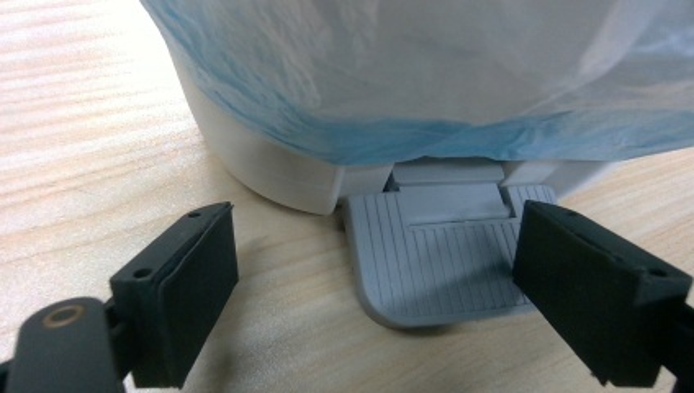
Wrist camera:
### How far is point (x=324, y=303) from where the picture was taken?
10.5 cm

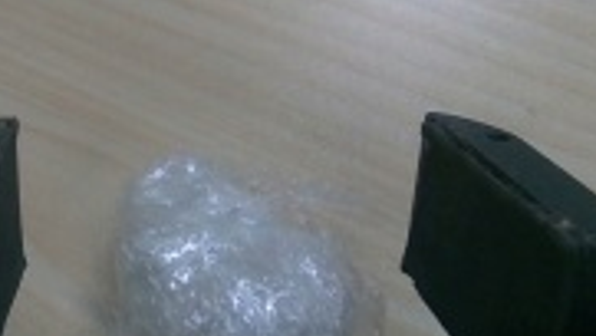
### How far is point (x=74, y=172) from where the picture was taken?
14.0 cm

